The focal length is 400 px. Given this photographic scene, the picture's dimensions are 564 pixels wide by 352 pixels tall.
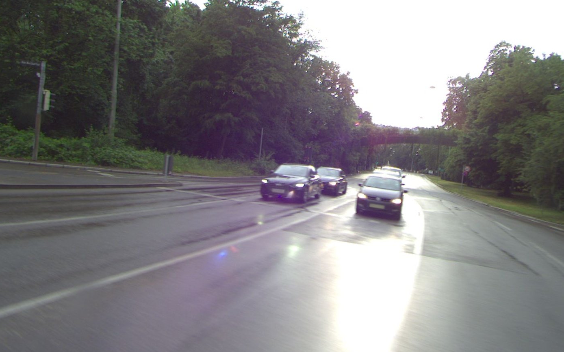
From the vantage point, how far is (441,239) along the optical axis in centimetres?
1063

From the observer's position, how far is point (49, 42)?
25.4 metres

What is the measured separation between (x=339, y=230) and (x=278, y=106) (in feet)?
98.5

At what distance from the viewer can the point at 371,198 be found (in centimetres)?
1367

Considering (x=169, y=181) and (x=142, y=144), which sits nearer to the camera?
(x=169, y=181)

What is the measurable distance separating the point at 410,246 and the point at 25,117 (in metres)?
22.9

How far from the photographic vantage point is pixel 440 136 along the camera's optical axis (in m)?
64.1

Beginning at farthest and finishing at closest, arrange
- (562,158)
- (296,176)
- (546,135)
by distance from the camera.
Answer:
1. (546,135)
2. (562,158)
3. (296,176)

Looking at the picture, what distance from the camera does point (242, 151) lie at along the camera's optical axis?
147ft

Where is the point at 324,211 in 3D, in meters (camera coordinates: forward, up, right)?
(13.66, -1.17, 1.47)

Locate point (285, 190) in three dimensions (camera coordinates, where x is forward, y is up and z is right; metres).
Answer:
(14.86, -0.50, 0.14)

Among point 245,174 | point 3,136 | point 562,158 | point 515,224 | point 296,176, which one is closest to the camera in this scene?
point 296,176

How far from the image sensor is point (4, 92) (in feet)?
71.9

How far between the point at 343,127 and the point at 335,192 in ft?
153

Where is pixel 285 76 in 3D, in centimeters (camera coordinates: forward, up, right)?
(3788, 909, 36)

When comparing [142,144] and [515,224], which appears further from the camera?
[142,144]

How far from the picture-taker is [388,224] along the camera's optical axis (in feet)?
40.6

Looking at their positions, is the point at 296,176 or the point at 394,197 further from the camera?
the point at 296,176

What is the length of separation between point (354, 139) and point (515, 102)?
102 feet

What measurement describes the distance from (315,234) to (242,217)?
2242mm

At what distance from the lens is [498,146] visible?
133 ft

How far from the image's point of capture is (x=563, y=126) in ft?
70.1

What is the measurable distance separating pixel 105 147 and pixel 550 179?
88.9ft
